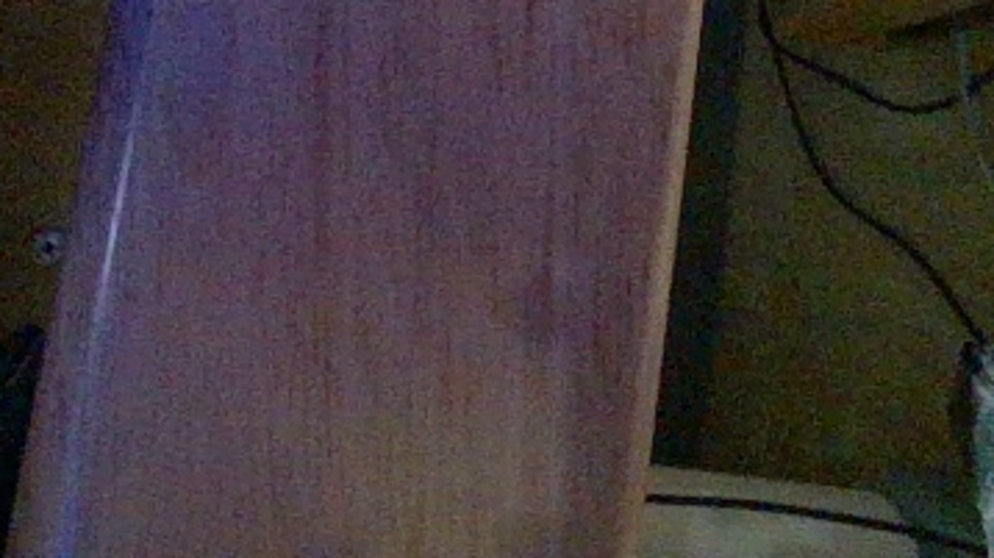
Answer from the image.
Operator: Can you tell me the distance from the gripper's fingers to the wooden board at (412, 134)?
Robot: approximately 32 mm
